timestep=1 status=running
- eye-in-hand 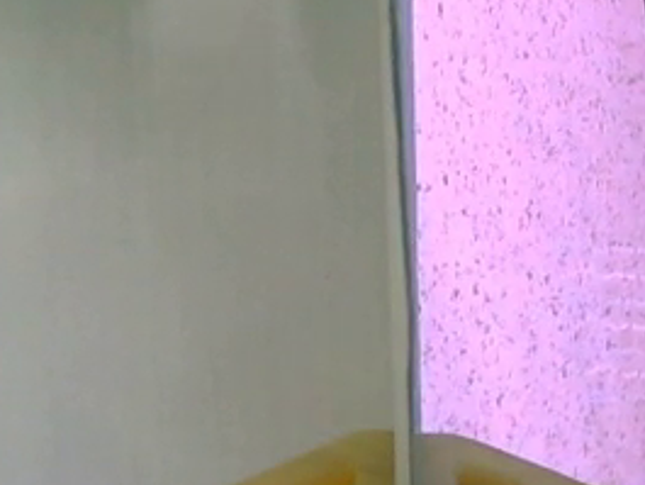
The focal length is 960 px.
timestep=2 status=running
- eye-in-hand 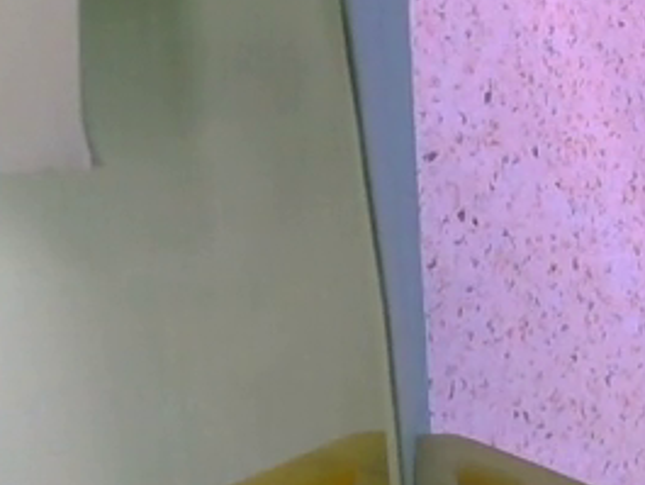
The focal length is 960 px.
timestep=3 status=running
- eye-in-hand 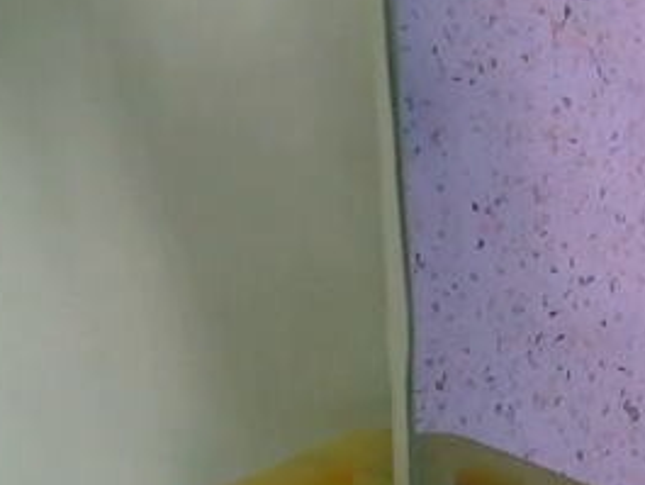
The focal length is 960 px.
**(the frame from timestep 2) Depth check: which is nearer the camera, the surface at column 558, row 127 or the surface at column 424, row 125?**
The surface at column 424, row 125, it seems.

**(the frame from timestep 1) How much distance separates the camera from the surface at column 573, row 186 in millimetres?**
The surface at column 573, row 186 sits about 376 mm away.

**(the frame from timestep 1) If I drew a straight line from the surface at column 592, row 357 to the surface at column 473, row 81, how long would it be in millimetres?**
Best guess: 147 mm.

